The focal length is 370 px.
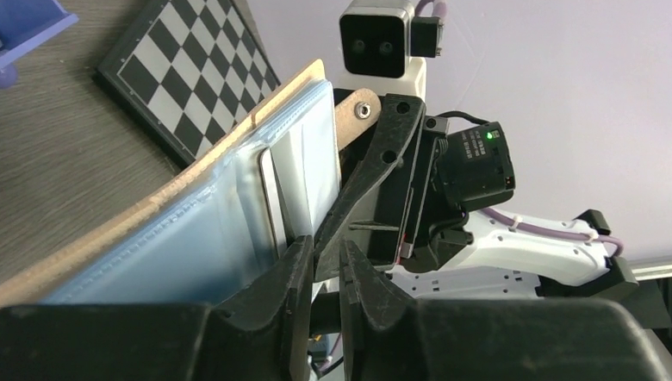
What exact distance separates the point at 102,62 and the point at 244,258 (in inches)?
10.97

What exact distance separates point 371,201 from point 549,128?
63.8cm

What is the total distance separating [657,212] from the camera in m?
0.740

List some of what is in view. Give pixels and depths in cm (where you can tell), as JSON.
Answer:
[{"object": "clear sleeve", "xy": [171, 252]}, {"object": "pale credit card", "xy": [296, 183], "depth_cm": 13.2}]

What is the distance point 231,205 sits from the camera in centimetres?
10.6

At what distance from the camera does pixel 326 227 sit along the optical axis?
0.545ft

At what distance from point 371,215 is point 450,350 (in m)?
0.181

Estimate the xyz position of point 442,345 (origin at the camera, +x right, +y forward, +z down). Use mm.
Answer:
(9, 32, 13)

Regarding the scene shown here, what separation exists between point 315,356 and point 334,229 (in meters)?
0.497

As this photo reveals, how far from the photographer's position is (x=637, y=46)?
0.631m

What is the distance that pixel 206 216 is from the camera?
0.097 m

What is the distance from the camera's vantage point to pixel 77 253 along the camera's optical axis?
0.075 meters

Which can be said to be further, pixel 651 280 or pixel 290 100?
pixel 651 280

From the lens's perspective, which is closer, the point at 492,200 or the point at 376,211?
the point at 376,211

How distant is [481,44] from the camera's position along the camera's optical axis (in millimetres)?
660

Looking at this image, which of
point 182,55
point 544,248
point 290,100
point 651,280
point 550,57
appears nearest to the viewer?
point 290,100

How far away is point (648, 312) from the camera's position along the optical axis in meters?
0.882

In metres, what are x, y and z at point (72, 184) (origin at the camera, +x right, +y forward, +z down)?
(-0.199, 0.275, -0.005)
